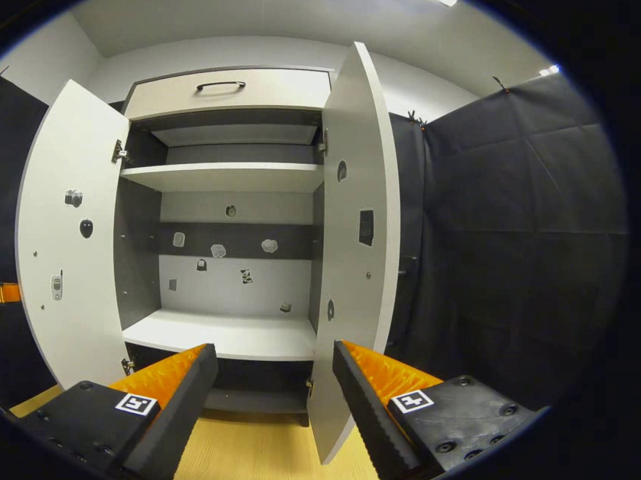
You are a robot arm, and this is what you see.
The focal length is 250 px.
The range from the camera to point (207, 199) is 25.4 inches.
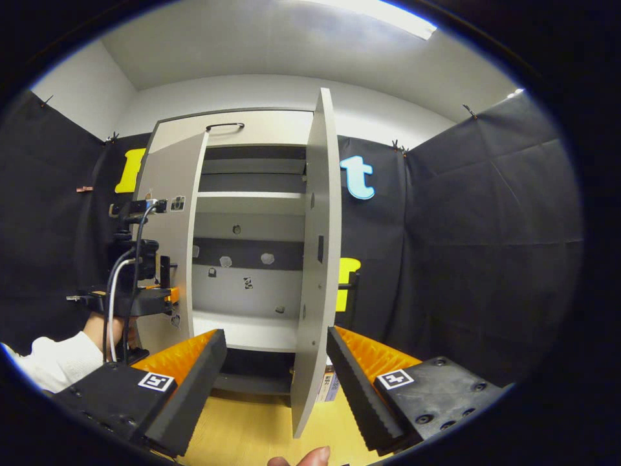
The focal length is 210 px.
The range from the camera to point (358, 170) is 38.7 inches.
